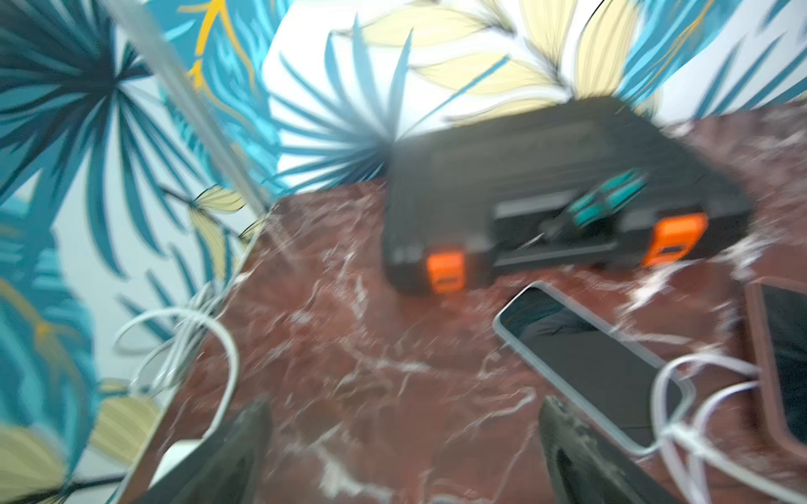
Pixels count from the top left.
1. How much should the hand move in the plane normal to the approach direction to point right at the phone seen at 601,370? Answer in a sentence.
Go 17.9 cm to the right and 11.7 cm down.
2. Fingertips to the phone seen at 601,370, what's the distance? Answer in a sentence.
It measures 24.5 cm.
